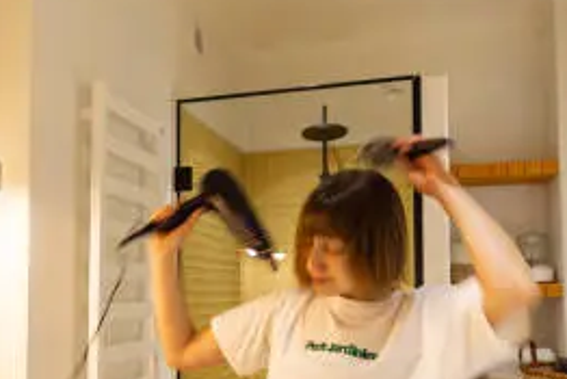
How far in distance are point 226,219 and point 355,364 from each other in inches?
15.4

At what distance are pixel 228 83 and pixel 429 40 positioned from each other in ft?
3.24

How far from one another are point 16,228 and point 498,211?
2.18 metres

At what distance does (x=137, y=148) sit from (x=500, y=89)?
185 cm

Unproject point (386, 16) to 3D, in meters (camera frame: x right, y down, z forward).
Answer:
(0.46, -0.78, 2.76)

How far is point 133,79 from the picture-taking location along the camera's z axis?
5.96ft

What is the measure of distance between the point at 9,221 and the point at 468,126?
218 centimetres

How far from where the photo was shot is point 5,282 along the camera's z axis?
1.23 m

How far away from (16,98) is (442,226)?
130 cm

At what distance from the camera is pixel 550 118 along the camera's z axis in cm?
268

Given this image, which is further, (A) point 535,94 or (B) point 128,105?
(A) point 535,94

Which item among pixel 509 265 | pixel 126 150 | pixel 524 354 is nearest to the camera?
pixel 509 265

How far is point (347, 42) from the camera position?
297 centimetres

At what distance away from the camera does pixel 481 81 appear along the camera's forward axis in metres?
2.83

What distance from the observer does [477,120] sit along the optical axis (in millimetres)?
2813

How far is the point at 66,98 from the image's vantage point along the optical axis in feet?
4.68

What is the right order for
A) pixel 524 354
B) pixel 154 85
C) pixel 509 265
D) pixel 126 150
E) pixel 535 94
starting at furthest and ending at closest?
pixel 535 94, pixel 524 354, pixel 154 85, pixel 126 150, pixel 509 265

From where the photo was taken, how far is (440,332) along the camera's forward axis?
37.5 inches

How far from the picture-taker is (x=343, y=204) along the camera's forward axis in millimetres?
1011

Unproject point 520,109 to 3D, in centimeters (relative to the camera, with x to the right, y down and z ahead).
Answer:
(108, -36, 279)

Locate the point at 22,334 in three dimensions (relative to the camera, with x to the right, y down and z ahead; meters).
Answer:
(-0.58, 0.32, 1.20)

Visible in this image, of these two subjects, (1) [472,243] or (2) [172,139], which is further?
(2) [172,139]

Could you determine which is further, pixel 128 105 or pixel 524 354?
pixel 524 354
